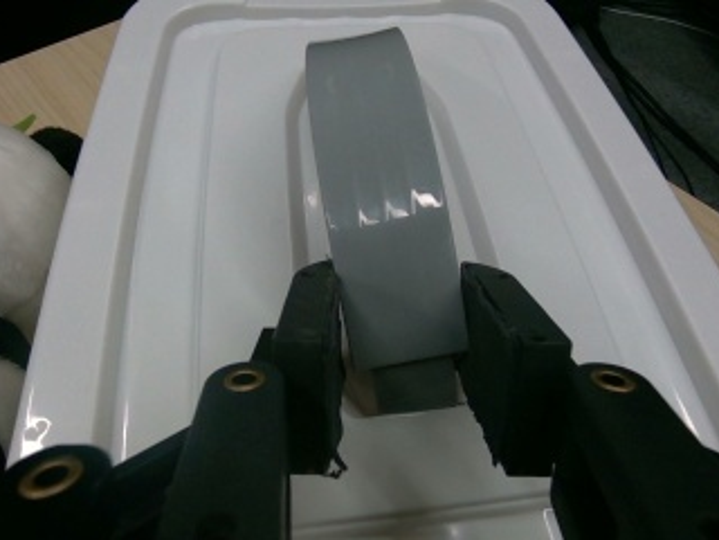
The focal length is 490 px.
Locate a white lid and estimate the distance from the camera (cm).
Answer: column 162, row 226, 15.1 cm
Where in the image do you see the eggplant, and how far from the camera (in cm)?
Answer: I can't see the eggplant here.
